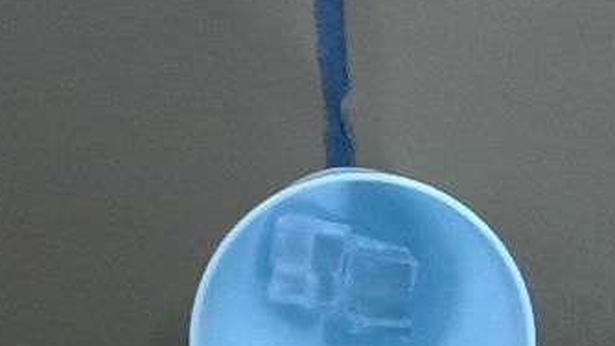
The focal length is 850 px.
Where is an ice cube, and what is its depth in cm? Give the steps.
Location: (308, 256)
Endpoints: (299, 305), (315, 218)
Span in the image = √((315 − 299)² + (305 − 218)²) = 88 px
Actual span ≈ 2.7 cm
Depth = focal length × actual span ÷ span in the image = 850 × 2.7 ÷ 88 = 26.1 cm
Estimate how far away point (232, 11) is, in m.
0.270
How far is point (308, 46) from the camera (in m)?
0.270
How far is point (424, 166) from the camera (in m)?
0.270
